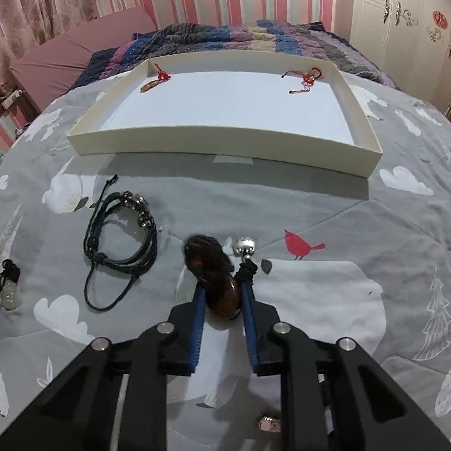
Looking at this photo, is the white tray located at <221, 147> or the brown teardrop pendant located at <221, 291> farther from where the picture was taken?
the white tray
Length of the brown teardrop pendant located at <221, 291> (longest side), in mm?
52 mm
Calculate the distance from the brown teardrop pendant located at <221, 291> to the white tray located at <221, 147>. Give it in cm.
12.6 cm
